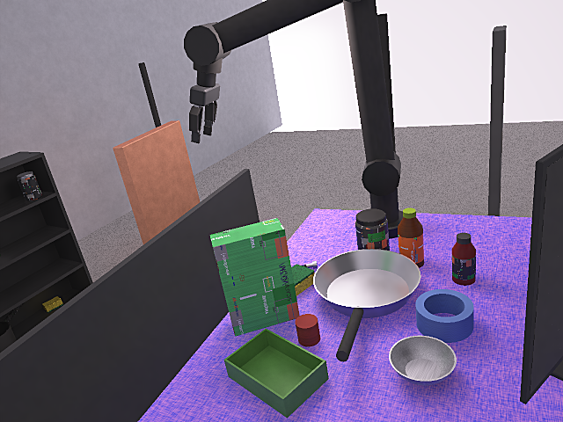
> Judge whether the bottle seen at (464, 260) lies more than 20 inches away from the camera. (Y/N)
Y
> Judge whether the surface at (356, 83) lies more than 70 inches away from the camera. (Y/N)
N
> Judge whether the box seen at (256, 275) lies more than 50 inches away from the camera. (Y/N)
N
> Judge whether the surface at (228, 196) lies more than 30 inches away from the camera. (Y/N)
Y
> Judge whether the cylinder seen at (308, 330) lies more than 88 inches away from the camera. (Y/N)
N
